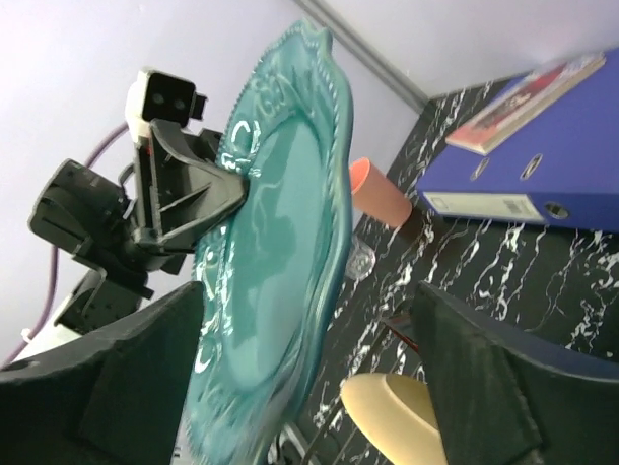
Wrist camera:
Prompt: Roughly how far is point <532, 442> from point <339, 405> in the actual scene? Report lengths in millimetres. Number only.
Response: 610

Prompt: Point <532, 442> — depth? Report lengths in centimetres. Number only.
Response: 6.3

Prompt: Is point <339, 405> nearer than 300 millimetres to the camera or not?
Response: No.

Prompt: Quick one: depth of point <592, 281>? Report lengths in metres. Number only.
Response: 0.418

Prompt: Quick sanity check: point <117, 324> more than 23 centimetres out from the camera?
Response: No.

